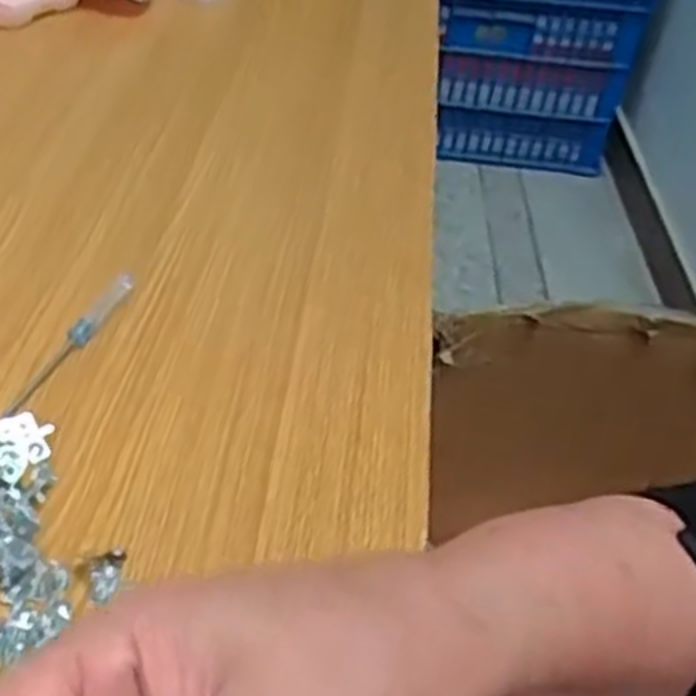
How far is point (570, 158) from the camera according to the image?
2.138 metres

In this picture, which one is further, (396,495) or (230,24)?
(230,24)

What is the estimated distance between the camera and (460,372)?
1.054 meters

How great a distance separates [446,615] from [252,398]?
0.234 metres

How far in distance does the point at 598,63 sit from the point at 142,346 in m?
1.643

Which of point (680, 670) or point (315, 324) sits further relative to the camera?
point (315, 324)

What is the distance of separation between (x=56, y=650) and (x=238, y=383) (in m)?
0.260

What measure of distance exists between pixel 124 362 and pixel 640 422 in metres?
0.737

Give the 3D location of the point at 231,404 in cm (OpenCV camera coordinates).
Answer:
(-5.4, 2.6, 45.3)

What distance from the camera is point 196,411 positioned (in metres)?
0.447

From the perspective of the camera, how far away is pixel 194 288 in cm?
51.9

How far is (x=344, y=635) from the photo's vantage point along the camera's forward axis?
225 millimetres

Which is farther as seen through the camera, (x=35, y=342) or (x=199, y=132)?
(x=199, y=132)

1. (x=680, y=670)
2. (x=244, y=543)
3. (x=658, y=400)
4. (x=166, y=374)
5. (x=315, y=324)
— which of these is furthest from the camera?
(x=658, y=400)

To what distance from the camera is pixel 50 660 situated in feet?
0.684

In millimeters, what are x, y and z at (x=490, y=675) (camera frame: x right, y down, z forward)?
(31, 74, 232)

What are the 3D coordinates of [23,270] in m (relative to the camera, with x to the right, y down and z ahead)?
(-0.174, -0.042, 0.511)

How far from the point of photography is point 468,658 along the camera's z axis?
231mm

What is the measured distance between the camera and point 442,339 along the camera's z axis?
1037 millimetres

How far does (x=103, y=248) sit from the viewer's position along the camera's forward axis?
1.745ft

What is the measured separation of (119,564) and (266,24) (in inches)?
24.67

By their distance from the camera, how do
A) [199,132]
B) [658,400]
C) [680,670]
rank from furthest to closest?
[658,400] → [199,132] → [680,670]

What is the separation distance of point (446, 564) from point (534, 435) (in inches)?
33.23
